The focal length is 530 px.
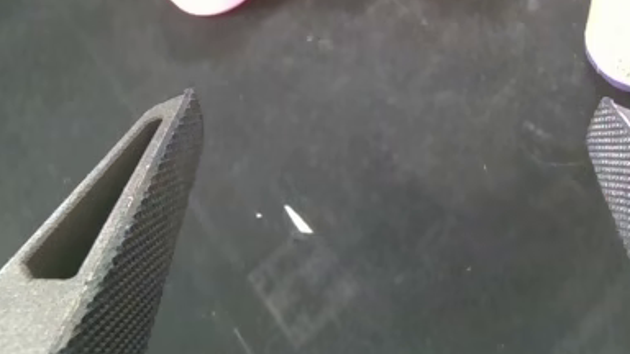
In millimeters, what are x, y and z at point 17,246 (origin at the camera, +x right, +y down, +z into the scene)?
(-200, 46, 379)

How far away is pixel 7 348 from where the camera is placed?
0.076 m

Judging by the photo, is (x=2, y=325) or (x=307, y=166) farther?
(x=307, y=166)

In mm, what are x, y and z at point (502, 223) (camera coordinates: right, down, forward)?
(94, 23, 261)

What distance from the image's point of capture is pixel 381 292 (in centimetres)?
27.4

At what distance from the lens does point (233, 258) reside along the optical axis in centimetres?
31.2

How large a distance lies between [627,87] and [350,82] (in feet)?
0.489

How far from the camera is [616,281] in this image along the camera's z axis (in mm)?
235

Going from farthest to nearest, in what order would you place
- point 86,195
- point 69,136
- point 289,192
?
point 69,136
point 289,192
point 86,195

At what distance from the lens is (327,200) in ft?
0.985

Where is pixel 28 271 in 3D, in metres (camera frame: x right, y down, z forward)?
(-0.045, 0.015, 0.088)

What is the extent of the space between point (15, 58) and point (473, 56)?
360 millimetres

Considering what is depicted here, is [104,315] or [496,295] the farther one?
[496,295]

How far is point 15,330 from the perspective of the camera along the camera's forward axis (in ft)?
0.258

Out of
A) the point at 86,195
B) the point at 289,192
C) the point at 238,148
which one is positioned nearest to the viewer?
the point at 86,195

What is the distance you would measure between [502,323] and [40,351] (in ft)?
0.715

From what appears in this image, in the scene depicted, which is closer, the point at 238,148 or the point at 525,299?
the point at 525,299

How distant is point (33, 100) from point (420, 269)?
31.9cm

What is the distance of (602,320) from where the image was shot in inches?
9.15

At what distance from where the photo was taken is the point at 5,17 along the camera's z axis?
45.7 cm

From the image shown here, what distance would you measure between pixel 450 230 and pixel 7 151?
0.330 m

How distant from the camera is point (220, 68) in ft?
1.165

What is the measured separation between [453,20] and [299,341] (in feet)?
0.650
